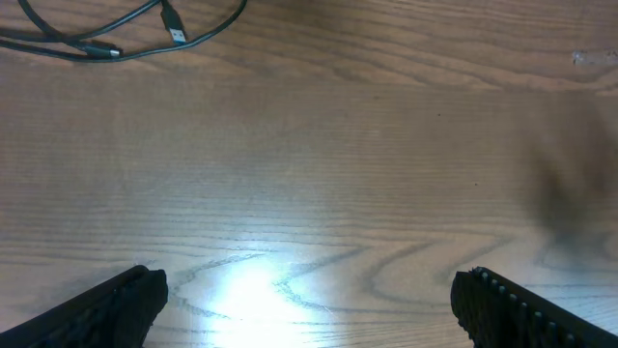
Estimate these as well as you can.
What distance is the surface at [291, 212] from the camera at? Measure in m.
approx. 0.329 metres
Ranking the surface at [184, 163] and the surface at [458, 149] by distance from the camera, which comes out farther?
the surface at [458, 149]
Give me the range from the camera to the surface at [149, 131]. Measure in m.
approx. 0.294 metres
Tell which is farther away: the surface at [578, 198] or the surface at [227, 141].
the surface at [578, 198]
